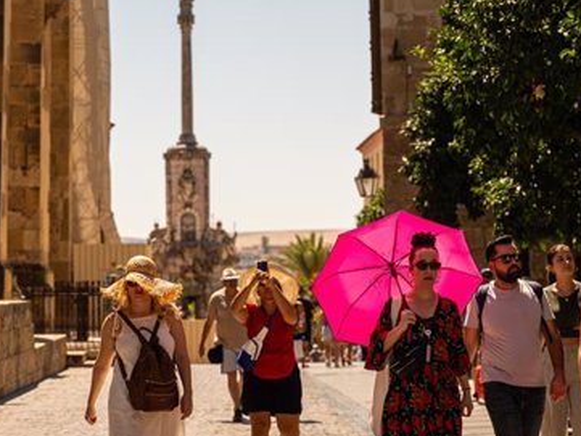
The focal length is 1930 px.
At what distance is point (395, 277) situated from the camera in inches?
447

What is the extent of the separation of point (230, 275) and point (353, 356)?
27567 mm

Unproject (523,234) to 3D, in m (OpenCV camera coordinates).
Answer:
(3.30, 0.23, 27.19)

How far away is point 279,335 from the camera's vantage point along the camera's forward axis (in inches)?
546

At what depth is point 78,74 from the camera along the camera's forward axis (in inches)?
2457

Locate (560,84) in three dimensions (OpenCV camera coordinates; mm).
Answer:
(2739, -1353, 19488)

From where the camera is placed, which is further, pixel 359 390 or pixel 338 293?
pixel 359 390

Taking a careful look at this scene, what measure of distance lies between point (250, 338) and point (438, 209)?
2172cm

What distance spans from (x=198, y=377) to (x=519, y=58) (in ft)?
48.5

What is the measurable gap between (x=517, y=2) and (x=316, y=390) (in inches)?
394

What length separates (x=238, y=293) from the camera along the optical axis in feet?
45.1

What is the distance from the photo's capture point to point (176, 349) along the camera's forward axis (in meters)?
10.6

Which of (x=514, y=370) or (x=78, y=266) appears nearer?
(x=514, y=370)

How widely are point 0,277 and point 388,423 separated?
19.9 meters

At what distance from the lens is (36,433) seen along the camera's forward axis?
18.2 meters

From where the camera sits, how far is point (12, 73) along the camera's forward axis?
3558cm

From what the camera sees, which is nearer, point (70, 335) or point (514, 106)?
point (514, 106)

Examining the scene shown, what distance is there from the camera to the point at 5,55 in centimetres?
2977

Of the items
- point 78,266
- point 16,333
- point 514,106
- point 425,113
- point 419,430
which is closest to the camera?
point 419,430

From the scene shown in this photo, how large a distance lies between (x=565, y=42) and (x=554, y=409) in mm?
8435

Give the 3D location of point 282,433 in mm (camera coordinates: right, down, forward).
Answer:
(-58, 1563, 13974)

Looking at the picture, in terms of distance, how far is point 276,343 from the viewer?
13.9m

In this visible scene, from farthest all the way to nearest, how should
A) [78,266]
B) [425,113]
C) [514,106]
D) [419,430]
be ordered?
[78,266], [425,113], [514,106], [419,430]
